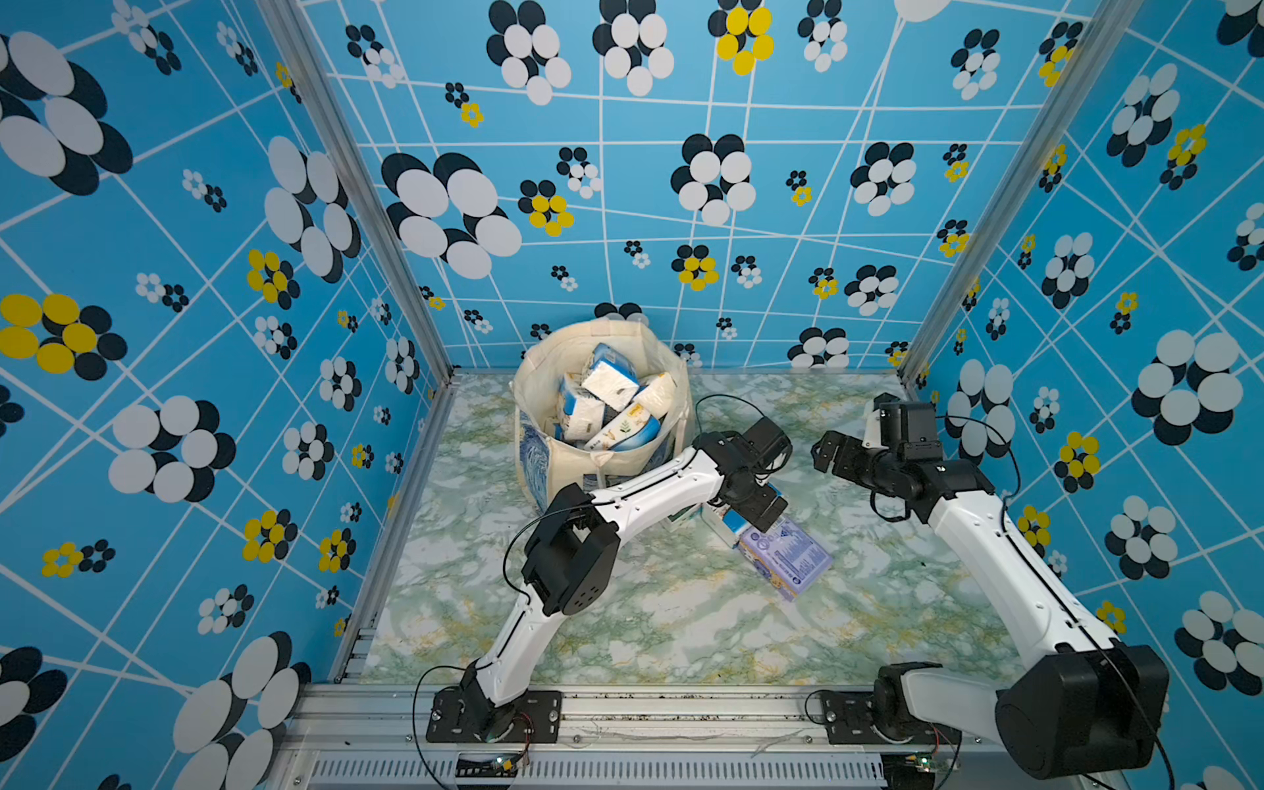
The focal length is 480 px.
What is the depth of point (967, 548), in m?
0.513
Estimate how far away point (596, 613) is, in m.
0.858
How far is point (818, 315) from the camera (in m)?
1.143
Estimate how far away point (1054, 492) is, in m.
0.813
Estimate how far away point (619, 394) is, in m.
0.875
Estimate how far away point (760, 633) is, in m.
0.837
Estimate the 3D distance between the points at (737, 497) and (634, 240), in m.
0.576
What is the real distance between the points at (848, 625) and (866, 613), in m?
0.043
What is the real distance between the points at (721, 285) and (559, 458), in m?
0.564
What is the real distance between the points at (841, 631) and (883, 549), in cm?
19.0
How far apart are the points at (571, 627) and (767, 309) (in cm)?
80.1
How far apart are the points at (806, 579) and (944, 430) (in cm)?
56.4
